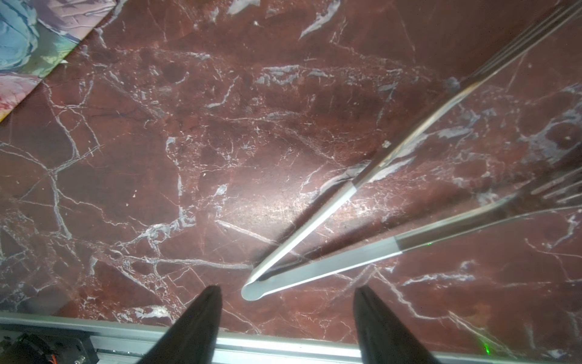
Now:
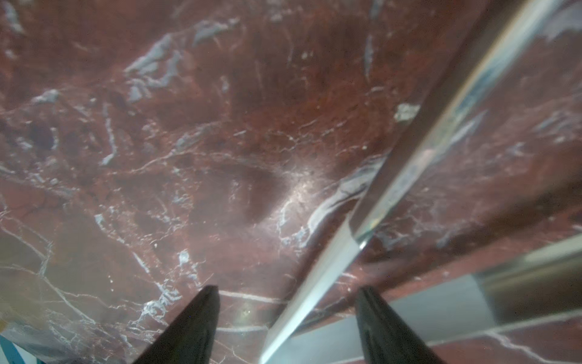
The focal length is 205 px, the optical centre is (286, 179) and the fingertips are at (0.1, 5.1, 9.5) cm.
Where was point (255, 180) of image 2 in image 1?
[302, 152]
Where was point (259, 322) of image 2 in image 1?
[249, 260]
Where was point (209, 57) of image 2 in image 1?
[312, 84]
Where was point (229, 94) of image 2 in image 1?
[312, 103]
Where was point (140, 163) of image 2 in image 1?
[235, 116]
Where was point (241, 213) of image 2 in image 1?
[283, 169]
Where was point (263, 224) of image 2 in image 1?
[294, 180]
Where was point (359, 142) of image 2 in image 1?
[363, 150]
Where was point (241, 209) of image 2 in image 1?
[284, 166]
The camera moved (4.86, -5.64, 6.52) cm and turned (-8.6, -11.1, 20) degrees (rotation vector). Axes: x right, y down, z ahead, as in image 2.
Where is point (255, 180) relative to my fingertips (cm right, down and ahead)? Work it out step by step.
Match in image 1: (302, 152)
Lens distortion: small
Corrected for the turn = (302, 152) rotated by (8.6, 11.1, -20) degrees = (327, 108)
Disparity in x = 327 - 255 = 72 px
Pixels from centre = 327 - 286 = 41 px
Depth = (focal length × move right - pixels from centre × move ahead) / disparity = (205 × 4.86 - 41 × 6.52) / 72 = (996.3 - 267.32) / 72 = 728.98 / 72 = 10.1 cm
Right of the camera = (x - centre x) × depth / focal length = (255 - 286) × 10.1 / 205 = -1.5 cm
Down from the camera = (y - centre y) × depth / focal length = (180 - 179) × 10.1 / 205 = 0.0 cm
From the fingertips = (right, down, depth) - fingertips = (-1.5, 0.0, 10.1) - (0.1, 5.1, 9.5) = (-1.6, -5.1, 0.6) cm
Would the fingertips close on that exact spot? no
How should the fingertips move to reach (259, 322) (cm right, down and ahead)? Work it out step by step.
Match in image 1: (249, 260)
Lens distortion: small
Corrected for the turn = (249, 260) rotated by (8.6, 11.1, -20) degrees = (312, 227)
Disparity in y = 227 - 322 = -95 px
Pixels from centre = 227 - 179 = 48 px
Depth = (focal length × move down - pixels from centre × move ahead) / disparity = (205 × (-5.64) - 48 × 6.52) / (-95) = (-1156.2 - 312.96) / (-95) = -1469.16 / (-95) = 15.5 cm
Right of the camera ≈ -2.0 cm
Down from the camera ≈ 10.1 cm
From the fingertips = (right, down, depth) - fingertips = (-2.0, 10.1, 15.5) - (0.1, 5.1, 9.5) = (-2.1, 5.0, 6.0) cm
Would the fingertips close on that exact spot? no
